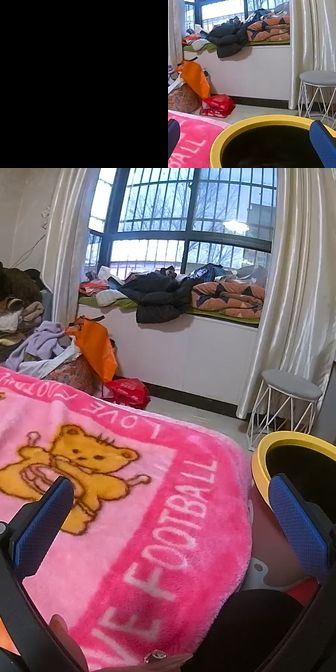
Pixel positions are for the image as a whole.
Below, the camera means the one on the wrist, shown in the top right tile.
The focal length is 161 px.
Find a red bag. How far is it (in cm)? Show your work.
Location: (217, 105)
Edges: (201, 103), (235, 107)
Apparent span = sqrt((235 - 201)^2 + (107 - 103)^2) = 34 px
True span ≈ 35.4 cm
Depth = focal length * true span / apparent span = 161 * 35.4 / 34 = 167.6 cm
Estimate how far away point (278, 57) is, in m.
1.497
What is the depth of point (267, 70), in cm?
157.5
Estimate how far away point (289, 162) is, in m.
0.387
